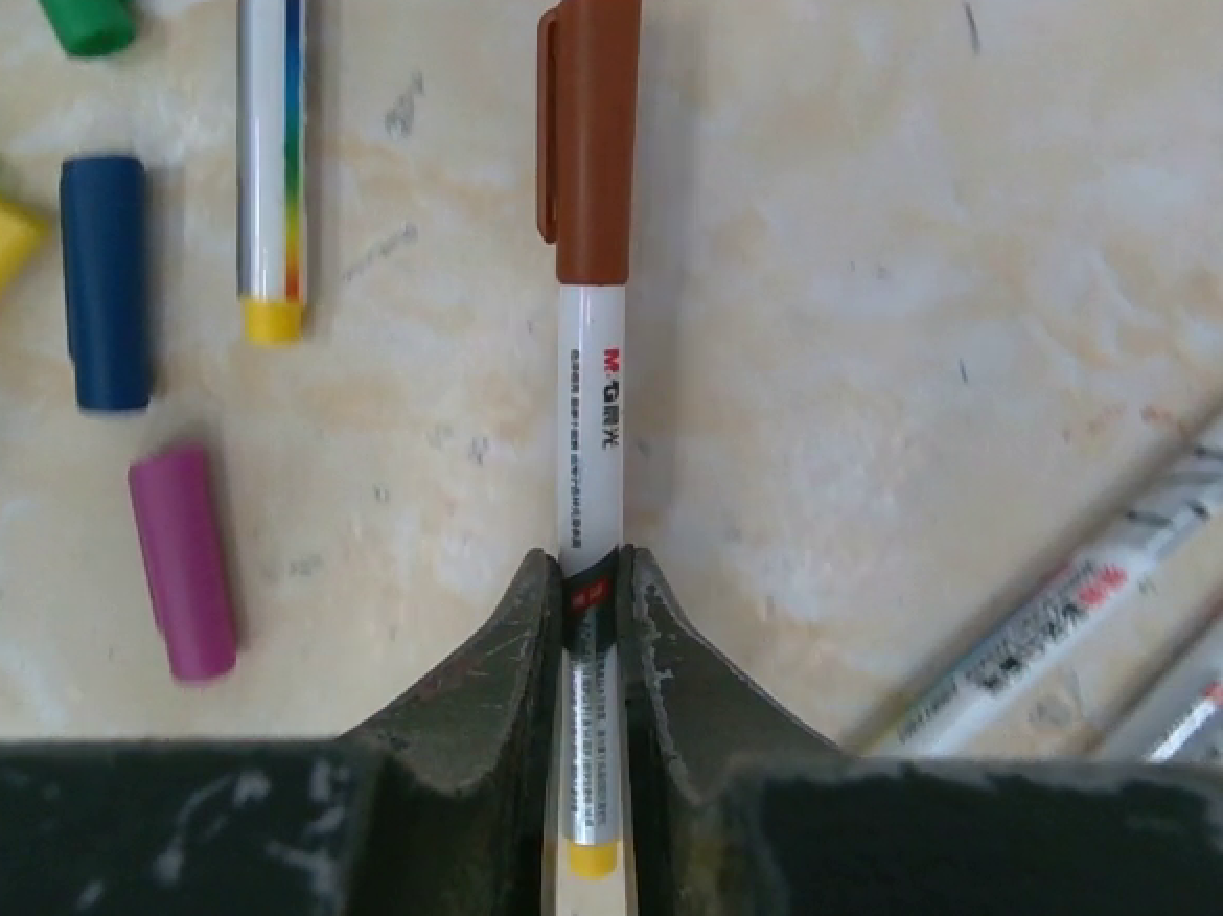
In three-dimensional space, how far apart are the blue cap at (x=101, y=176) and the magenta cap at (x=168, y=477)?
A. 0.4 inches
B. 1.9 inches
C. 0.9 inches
B.
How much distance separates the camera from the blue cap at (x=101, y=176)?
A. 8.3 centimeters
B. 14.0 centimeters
B.
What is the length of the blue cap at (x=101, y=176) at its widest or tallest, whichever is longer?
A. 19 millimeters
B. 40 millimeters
B.
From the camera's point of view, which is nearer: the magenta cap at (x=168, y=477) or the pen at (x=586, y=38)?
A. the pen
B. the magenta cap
A.
